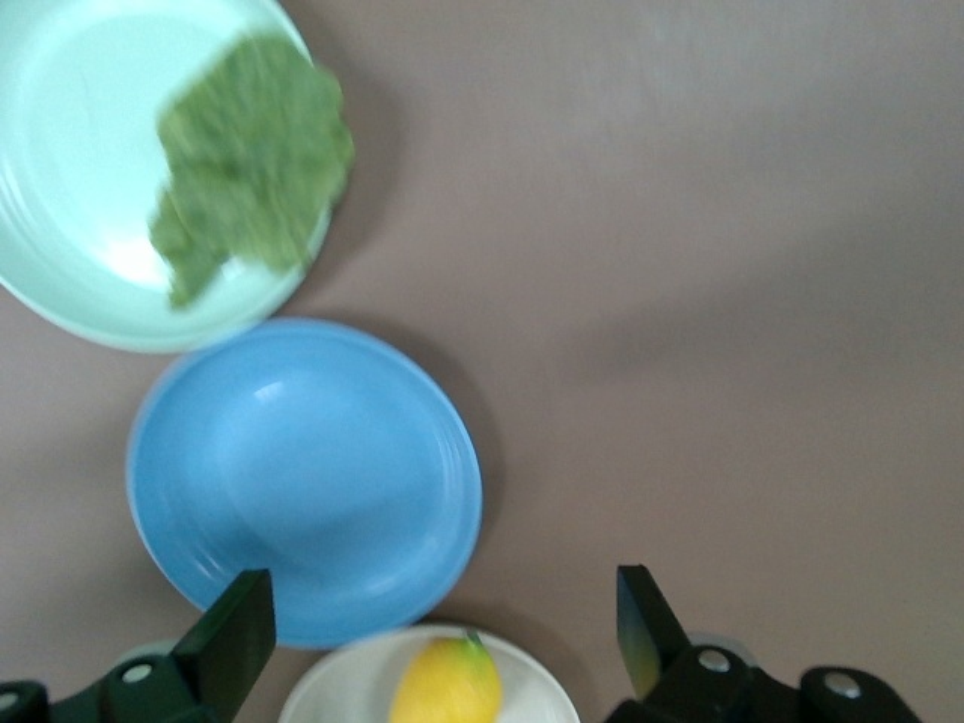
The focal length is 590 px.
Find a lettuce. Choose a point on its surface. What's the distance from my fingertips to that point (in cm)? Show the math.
Where the fingertips would meet: pixel (447, 576), depth ≈ 16.4 cm
Lettuce: pixel (249, 158), depth ≈ 29.6 cm
Ahead = object depth − fingertip depth = 29.6 − 16.4 = 13.2 cm
Right of the fingertips ≈ -11.0 cm
Down from the fingertips ≈ -16.5 cm
Distance = √(ahead² + right² + down²) = √(13.2² + (-11.0)² + (-16.5)²) = 23.8 cm
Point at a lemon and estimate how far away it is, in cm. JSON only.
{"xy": [445, 681], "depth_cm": 33.6}
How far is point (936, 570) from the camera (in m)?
0.370
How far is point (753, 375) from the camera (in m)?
0.340
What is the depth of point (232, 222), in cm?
29.8
